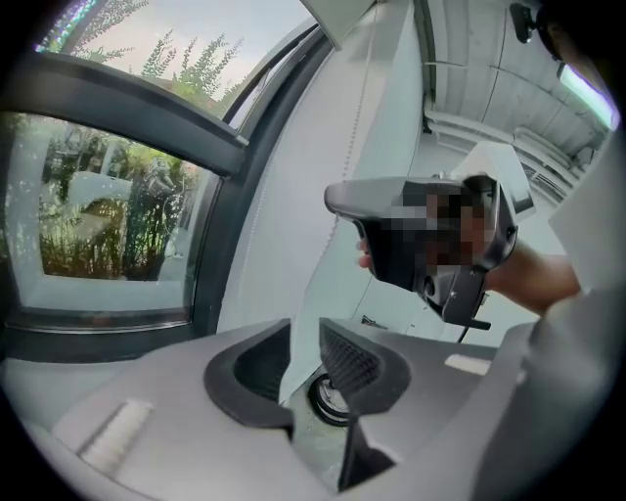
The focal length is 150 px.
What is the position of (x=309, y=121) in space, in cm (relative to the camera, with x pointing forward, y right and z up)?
(26.9, 0.1, 27.9)

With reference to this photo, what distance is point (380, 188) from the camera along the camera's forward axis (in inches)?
3.44

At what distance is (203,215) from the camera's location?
40.1 cm

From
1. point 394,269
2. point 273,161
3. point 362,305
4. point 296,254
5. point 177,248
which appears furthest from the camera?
point 362,305

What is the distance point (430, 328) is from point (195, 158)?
1.81 m

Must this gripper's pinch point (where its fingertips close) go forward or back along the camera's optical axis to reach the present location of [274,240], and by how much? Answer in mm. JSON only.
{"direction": "forward", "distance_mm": 179}

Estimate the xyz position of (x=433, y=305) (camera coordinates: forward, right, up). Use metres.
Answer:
(0.102, 0.109, -0.051)

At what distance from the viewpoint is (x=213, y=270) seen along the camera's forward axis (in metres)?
0.36

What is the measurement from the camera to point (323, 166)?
23.9cm

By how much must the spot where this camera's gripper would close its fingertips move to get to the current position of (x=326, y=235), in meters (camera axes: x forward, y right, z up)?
(0.116, 0.018, 0.072)

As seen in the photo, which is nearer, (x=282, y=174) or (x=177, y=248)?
(x=282, y=174)

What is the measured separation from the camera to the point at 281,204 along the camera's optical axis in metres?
0.29

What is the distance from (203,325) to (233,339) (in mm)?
490

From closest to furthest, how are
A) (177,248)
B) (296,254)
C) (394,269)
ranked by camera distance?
(394,269)
(296,254)
(177,248)

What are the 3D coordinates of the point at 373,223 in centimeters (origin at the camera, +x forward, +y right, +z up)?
(12.6, 5.8, 2.2)

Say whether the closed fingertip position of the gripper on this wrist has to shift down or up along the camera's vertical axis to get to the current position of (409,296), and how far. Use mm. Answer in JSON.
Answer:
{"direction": "down", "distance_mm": 381}

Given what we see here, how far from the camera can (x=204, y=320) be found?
390 millimetres

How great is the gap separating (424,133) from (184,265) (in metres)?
2.55

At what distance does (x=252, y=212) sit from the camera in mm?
336

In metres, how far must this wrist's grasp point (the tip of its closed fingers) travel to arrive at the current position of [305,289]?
0.13

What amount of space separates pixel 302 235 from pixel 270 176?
174 mm

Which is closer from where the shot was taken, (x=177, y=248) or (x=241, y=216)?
(x=241, y=216)

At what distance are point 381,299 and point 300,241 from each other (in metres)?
1.26

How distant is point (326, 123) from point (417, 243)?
28.3 cm

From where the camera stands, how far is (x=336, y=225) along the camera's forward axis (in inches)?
8.71

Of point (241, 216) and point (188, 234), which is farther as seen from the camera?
point (188, 234)

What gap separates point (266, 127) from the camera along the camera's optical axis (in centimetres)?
28.7
